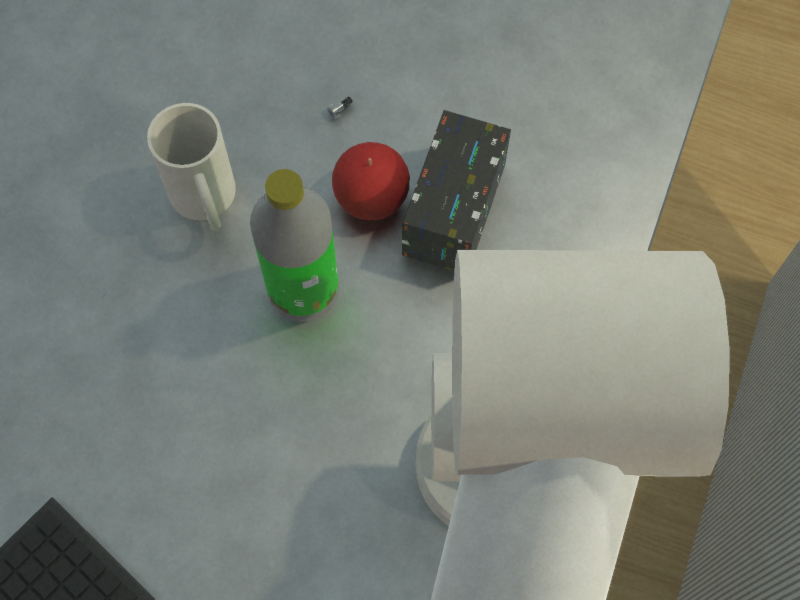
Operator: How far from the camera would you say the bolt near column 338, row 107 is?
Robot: 49.8 in
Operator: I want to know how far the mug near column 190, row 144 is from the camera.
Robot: 47.9 in
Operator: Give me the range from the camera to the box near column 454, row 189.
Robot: 45.7 in
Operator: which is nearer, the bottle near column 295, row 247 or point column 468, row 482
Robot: Point column 468, row 482
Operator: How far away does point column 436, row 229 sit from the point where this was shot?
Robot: 45.1 in
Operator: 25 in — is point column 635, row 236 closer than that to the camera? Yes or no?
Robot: No
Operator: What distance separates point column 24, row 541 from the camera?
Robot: 43.3 in
